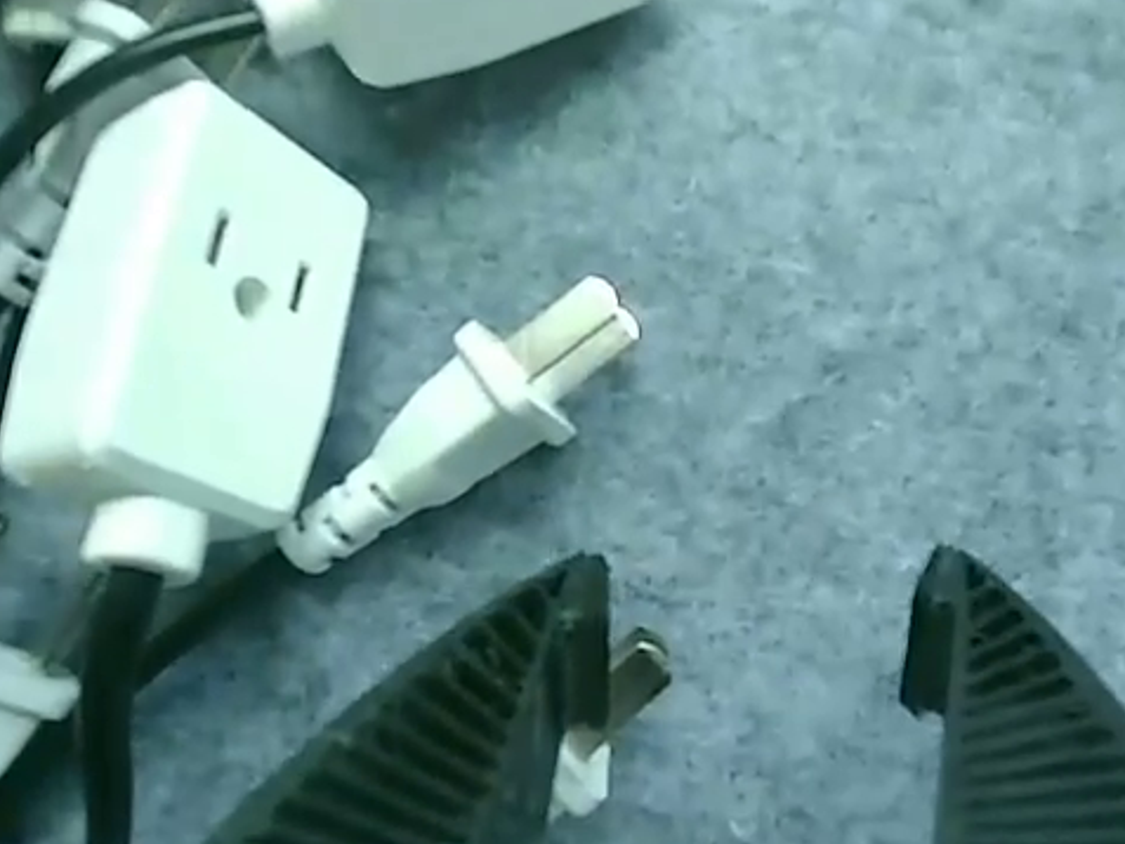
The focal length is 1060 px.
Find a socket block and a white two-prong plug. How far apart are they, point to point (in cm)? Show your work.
Socket block: pixel (180, 310), depth ≈ 11.4 cm
White two-prong plug: pixel (501, 392), depth ≈ 12.7 cm
Gap across the image ≈ 3.3 cm
Depth gap = 12.7 − 11.4 = 1.3 cm
Straight-line distance = √(gap across the image² + depth gap²) = √(3.3² + 1.3²) = 3.5 cm
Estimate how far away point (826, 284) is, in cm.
15.4
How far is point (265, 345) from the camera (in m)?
0.123
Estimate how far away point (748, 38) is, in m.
0.158
